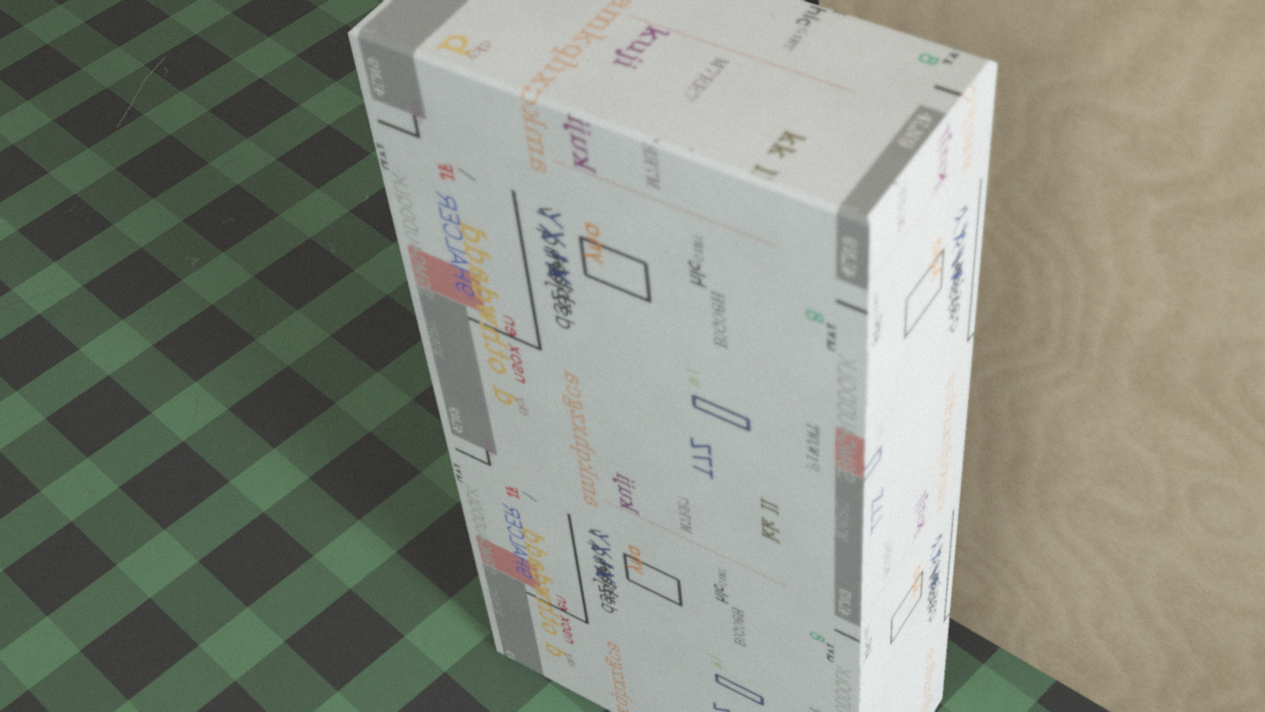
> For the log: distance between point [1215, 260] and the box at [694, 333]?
The 3D distance between point [1215, 260] and the box at [694, 333] comes to 3.1 inches.
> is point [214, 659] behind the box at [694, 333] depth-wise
yep
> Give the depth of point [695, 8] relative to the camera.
Point [695, 8] appears at a camera distance of 10.4 inches.
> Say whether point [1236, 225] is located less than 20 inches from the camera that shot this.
yep
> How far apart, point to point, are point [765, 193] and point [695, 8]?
A straight line from point [765, 193] to point [695, 8] would be 1.5 inches long.
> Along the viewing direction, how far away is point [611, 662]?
The distance between the lens and point [611, 662] is 14.3 inches.
